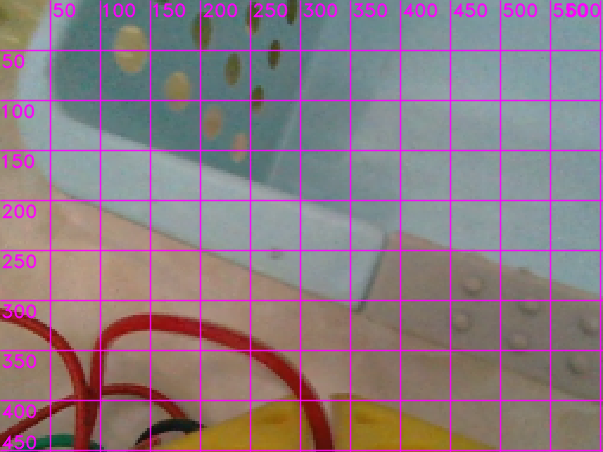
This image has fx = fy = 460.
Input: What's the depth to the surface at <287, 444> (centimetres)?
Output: 6.8 cm.
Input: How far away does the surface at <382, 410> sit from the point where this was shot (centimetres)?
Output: 7.9 cm.
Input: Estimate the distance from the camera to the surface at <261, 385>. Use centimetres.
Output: 13.9 cm.
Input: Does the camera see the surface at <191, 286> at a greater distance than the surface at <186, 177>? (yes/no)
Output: Yes.
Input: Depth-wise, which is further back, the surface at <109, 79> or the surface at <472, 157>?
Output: The surface at <472, 157>.
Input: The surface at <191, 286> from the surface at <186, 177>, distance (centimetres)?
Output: 9.6 cm.
